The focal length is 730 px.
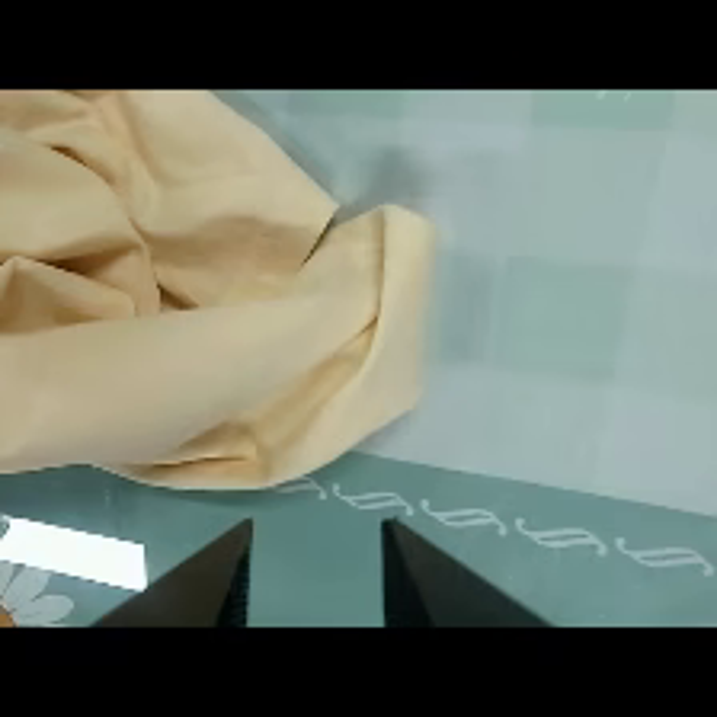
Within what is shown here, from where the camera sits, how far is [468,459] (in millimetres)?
271

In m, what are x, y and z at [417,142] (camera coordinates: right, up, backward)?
(0.035, 0.084, -0.240)

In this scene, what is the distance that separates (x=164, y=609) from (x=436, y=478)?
6.31 inches

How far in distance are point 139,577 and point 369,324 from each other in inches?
6.52

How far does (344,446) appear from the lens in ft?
0.919

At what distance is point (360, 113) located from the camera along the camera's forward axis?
24.3 cm

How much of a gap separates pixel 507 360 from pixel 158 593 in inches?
6.18

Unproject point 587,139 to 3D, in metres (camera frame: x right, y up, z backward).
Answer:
(0.085, 0.080, -0.225)

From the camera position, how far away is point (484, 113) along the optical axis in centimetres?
23.2

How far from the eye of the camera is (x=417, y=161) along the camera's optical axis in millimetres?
242

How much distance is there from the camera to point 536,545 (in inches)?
10.80

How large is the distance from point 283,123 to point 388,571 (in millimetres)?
156

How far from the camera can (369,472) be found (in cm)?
28.5

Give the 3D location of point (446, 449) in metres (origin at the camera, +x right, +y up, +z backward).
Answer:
(0.050, -0.019, -0.273)

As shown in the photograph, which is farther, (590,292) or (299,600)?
(299,600)

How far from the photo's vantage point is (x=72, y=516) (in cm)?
34.0

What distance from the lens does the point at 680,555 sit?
25.9cm

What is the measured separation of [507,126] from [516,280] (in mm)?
49

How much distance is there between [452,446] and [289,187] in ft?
0.363
